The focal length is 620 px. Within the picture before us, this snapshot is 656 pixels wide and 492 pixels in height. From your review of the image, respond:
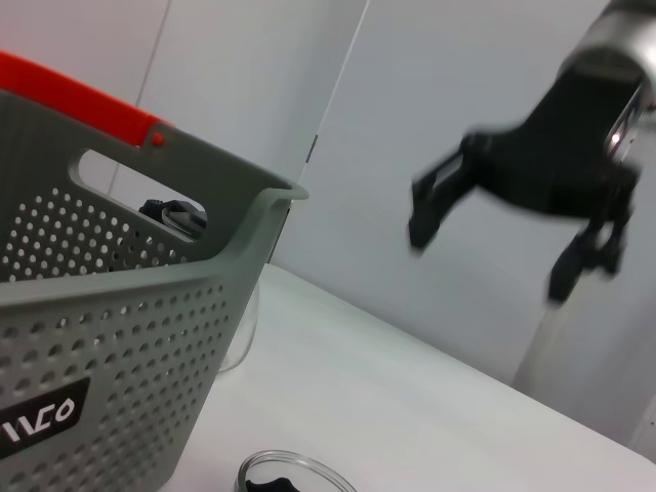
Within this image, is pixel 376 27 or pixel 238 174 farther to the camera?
pixel 376 27

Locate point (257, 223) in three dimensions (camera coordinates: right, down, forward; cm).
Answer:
(-3.0, -1.2, 29.3)

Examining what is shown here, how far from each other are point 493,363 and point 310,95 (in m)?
0.458

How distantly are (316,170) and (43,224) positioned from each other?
0.557 metres

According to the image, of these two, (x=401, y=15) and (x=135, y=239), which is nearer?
(x=135, y=239)

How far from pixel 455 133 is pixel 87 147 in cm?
58.1

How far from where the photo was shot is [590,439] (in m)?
0.758

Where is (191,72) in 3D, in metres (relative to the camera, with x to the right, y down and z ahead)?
(-0.131, -0.179, 0.631)

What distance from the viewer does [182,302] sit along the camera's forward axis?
274 millimetres

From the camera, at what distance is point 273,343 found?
0.656m

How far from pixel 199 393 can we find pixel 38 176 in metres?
0.202

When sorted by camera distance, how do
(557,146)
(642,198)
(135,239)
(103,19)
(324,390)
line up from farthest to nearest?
(642,198)
(324,390)
(103,19)
(135,239)
(557,146)

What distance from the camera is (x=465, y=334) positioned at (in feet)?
2.932

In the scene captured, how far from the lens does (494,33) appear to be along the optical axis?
856mm

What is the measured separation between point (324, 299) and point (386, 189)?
187mm

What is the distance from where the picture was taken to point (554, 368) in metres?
0.879

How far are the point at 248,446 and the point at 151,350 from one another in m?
0.209

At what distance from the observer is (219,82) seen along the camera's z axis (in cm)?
68.1

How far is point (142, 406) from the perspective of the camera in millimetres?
283

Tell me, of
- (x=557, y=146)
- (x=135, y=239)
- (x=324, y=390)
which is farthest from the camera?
(x=324, y=390)

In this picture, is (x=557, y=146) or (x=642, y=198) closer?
(x=557, y=146)

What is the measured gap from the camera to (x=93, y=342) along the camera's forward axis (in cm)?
22.8

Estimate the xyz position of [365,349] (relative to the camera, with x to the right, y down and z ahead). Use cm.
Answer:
(5.3, 12.0, 75.2)
